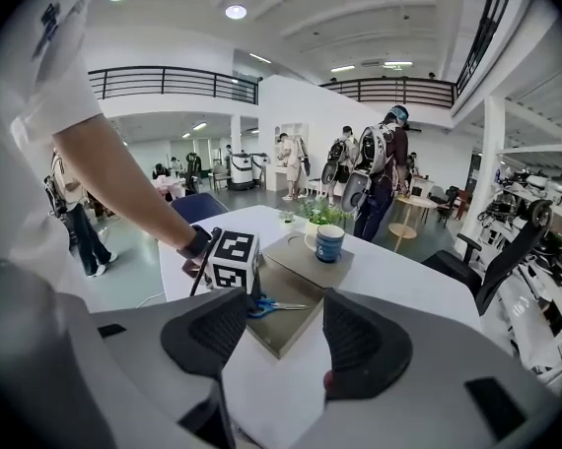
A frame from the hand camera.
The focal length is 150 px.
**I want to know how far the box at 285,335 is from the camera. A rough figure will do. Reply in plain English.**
The box at 285,335 sits about 0.3 m away.

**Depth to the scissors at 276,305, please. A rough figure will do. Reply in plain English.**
Estimated at 0.3 m.

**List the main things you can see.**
Table, patterned cube, scissors, mug, plants, chairs, people

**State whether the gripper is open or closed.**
The gripper is open.

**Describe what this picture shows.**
A gripper faces a white table where a person's hand is at a black-and-white patterned cube near scissors, a mug and green plants, with people wearing backpacks in a large room behind.

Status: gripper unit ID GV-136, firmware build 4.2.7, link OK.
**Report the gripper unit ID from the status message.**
GV-136

